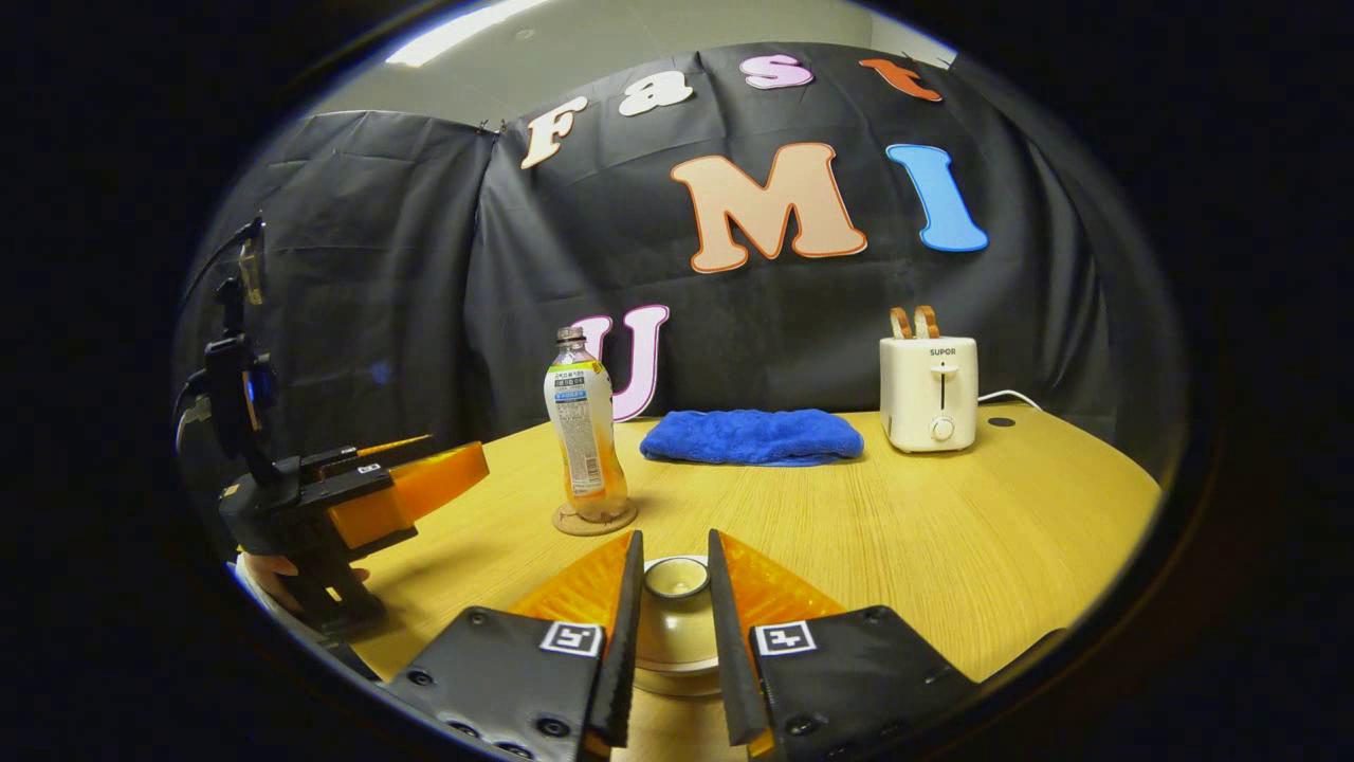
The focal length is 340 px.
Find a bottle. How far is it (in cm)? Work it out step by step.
Position in the image: (575, 377)
Opposite edges: (553, 429), (612, 420)
Span in the image = sqrt((612 - 553)**2 + (429 - 420)**2) = 60 px
Physical span ~ 5.5 cm
Depth = focal length * physical span / span in the image = 340 * 5.5 / 60 = 31.2 cm
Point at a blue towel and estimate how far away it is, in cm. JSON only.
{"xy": [801, 437], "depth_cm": 43.8}
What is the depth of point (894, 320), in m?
0.459
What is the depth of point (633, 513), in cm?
31.9
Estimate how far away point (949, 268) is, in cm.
47.8
